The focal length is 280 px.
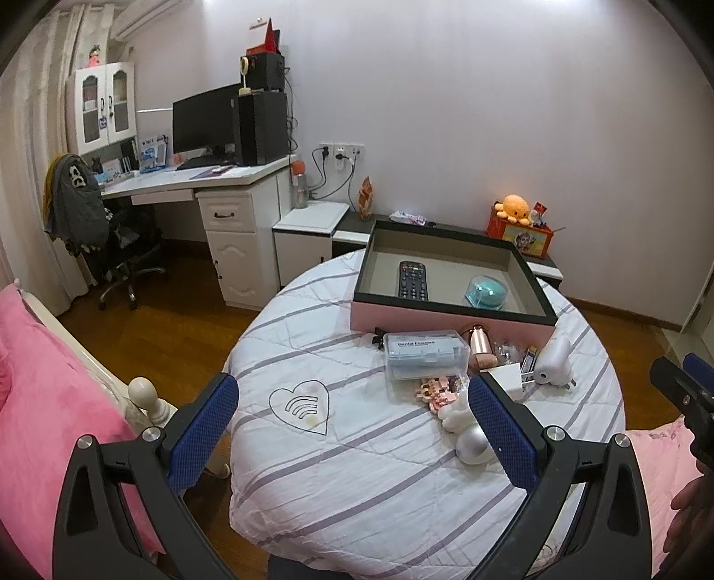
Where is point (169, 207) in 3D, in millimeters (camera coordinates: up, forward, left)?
(669, 1780, 1494)

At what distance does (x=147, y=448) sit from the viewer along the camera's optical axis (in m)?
0.052

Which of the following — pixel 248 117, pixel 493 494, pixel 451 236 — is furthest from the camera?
pixel 248 117

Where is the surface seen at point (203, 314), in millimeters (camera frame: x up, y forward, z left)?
(-137, 1386, 864)

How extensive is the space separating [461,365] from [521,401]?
0.323 feet

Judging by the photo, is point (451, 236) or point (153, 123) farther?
point (153, 123)

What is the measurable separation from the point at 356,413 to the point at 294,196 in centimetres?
138.5

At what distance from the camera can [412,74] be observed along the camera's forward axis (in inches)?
42.10

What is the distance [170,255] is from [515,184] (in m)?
2.499

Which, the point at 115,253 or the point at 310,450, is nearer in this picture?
the point at 310,450

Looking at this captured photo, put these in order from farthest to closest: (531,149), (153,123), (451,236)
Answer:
(153,123), (531,149), (451,236)

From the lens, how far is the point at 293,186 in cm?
141.1

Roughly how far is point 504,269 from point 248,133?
1.200 meters

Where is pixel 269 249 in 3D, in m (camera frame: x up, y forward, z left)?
(0.201, 1.311, 0.431)

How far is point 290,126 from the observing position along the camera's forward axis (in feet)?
4.372

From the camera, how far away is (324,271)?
0.466 meters

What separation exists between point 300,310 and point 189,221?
197.7 centimetres

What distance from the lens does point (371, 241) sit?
46.3 cm

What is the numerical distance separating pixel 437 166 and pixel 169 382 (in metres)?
1.712

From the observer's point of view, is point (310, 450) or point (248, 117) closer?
point (310, 450)

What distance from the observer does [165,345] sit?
1.176 m

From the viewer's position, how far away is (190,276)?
1670 millimetres

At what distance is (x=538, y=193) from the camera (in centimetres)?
126.5
